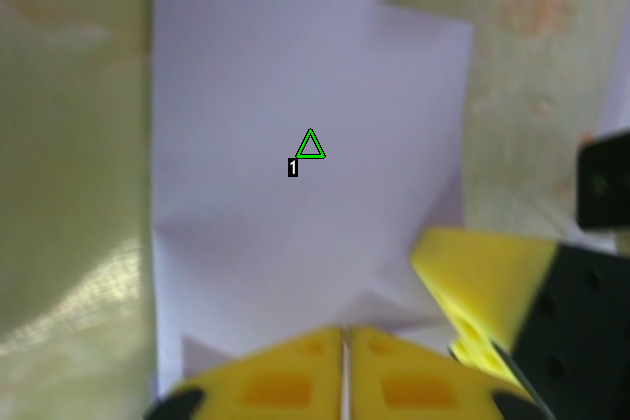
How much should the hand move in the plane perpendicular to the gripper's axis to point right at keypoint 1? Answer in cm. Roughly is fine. You'd go 1 centimeter to the left and 2 centimeters up.
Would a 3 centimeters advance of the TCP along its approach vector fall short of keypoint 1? Yes.
